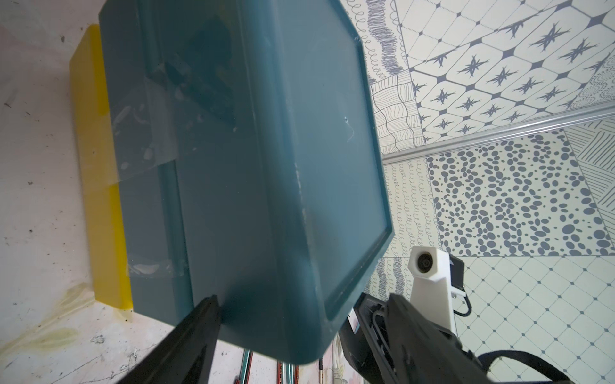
### distance camera the spot at <181, 69>
Use a full sentence.
The estimated depth of the spot at <181, 69> from the camera is 10.6 cm.

### Estimate the camera's range to the spot at <150, 226>. Use a full sentence.
The z-distance from the camera to the spot at <150, 226> is 13.0 cm.

### Determine whether the spot at <128, 289> is located at a distance greater than 8.2 cm from the camera.
Yep

### From where this photo was taken, how far away is the spot at <101, 358>? Use a full sentence.
The image puts the spot at <101, 358> at a depth of 19.1 cm.

### need distance the spot at <150, 226> to the spot at <128, 289>
Use a full sentence.
Measured in 3D, the distance from the spot at <150, 226> to the spot at <128, 289> is 6.2 cm.

